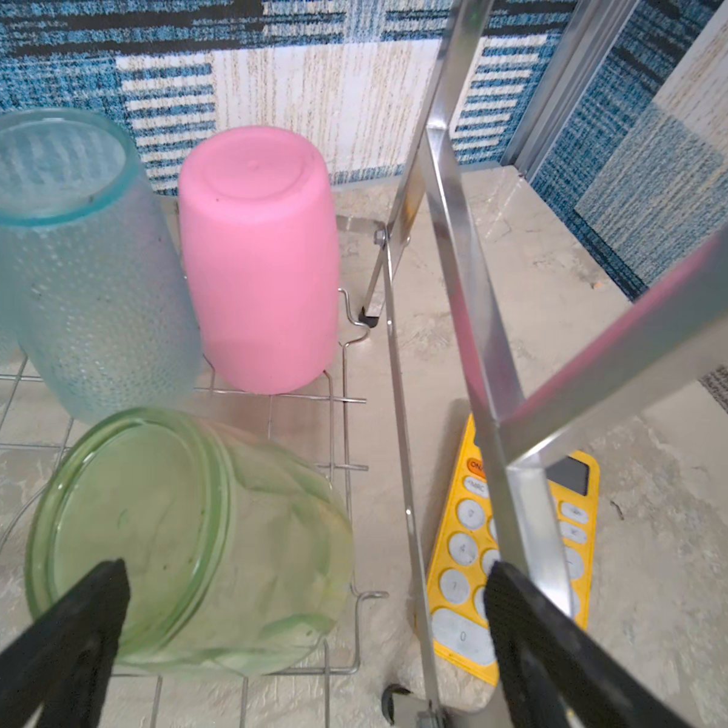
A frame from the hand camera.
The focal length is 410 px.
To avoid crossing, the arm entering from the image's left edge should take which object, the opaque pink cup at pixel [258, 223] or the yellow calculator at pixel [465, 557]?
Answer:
the opaque pink cup
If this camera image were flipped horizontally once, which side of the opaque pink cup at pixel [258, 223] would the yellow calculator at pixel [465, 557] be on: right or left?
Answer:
left
